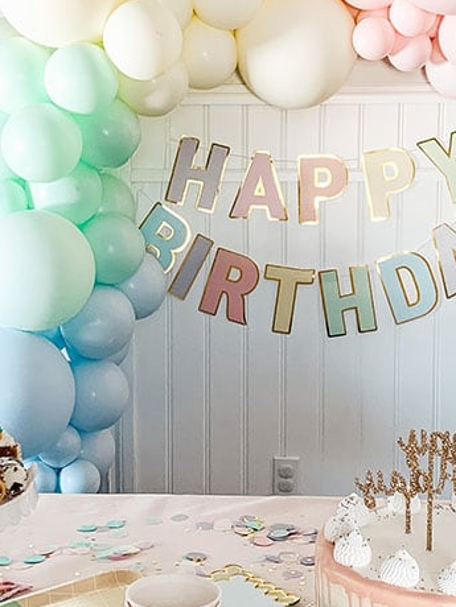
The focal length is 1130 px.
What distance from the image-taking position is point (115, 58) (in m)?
2.43

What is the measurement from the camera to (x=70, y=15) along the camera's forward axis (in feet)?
7.89

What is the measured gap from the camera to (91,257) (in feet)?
8.23

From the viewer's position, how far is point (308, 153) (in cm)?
307

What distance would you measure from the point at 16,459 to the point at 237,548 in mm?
383

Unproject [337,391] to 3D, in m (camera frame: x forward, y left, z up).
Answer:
(3.16, -0.30, -0.24)

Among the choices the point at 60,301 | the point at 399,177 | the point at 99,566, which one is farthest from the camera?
the point at 399,177

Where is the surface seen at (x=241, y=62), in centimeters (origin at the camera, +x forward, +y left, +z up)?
(273, -3, 59)

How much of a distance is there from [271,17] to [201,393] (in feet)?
3.57

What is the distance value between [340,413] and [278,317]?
320 mm

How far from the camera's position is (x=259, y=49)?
8.70ft

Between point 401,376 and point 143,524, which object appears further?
point 401,376

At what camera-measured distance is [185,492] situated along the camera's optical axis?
128 inches

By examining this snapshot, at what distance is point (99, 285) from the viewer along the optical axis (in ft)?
8.71

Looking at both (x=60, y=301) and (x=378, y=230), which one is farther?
(x=378, y=230)

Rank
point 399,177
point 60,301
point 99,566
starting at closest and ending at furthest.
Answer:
point 99,566, point 60,301, point 399,177

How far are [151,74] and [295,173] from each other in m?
0.76

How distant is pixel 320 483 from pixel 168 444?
437 mm

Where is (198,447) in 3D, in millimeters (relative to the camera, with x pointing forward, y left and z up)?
(3213, 80, -399)

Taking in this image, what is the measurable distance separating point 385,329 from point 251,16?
3.21 ft

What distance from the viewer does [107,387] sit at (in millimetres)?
2663

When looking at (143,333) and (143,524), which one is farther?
(143,333)

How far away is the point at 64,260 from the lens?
2.41 m
